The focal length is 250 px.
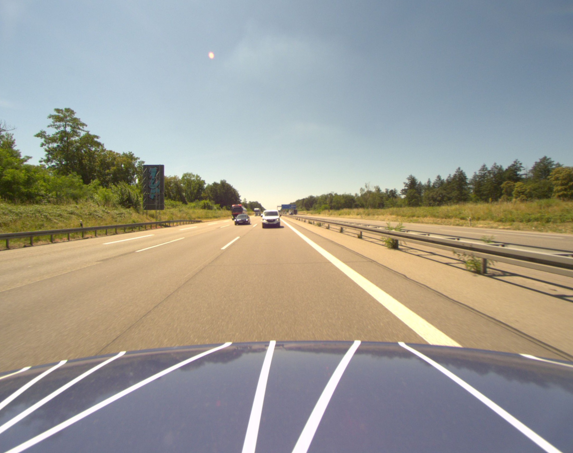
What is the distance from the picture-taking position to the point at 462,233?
799 inches

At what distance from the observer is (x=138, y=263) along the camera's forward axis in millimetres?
8653

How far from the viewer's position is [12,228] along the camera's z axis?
14796 mm

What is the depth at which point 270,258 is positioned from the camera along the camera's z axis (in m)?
9.03

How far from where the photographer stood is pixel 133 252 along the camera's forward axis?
11.4 m

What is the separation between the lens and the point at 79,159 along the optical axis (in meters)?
48.6

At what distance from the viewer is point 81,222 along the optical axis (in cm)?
1782

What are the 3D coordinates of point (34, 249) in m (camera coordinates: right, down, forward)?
(-13.70, 1.27, 12.88)

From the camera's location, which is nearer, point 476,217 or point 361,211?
point 476,217

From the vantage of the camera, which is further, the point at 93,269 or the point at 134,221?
the point at 134,221

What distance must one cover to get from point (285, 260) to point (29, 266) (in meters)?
9.14

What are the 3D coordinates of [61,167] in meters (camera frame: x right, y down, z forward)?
(-43.86, -11.42, 45.89)

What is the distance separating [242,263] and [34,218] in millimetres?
18938

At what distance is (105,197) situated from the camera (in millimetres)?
28789

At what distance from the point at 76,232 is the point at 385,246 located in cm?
2040

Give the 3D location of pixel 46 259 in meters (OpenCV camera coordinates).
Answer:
(-10.00, 1.37, 9.90)

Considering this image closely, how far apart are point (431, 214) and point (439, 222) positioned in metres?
4.07

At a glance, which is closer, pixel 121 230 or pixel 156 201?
pixel 121 230

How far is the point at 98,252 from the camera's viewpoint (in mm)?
11372

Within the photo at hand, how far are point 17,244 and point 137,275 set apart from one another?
13441 mm

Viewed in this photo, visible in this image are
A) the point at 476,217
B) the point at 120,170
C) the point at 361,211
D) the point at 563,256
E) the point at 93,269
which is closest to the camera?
the point at 93,269

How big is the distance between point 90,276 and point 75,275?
2.03 ft

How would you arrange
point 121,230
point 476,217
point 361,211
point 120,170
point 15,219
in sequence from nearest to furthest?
point 15,219 → point 121,230 → point 476,217 → point 120,170 → point 361,211
